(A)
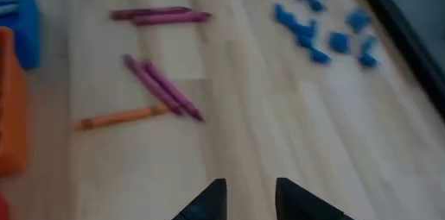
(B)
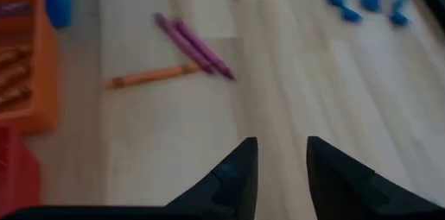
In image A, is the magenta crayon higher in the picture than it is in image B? no
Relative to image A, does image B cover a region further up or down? down
